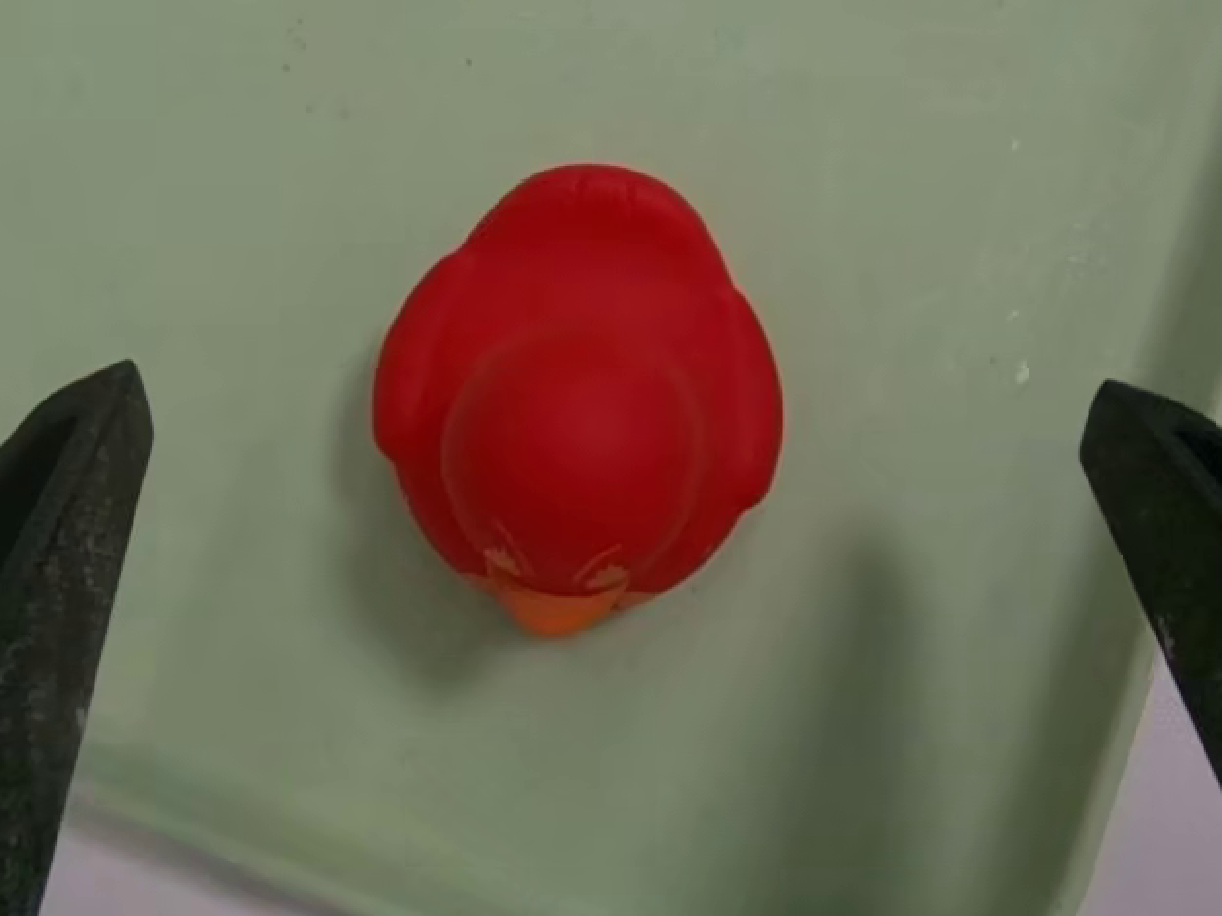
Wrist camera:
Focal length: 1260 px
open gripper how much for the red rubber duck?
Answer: 45 millimetres
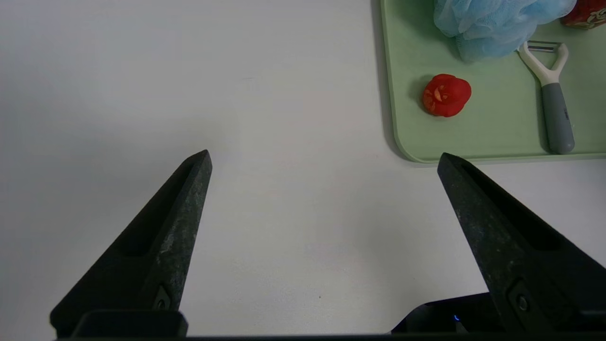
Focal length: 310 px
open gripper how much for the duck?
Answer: 45 millimetres
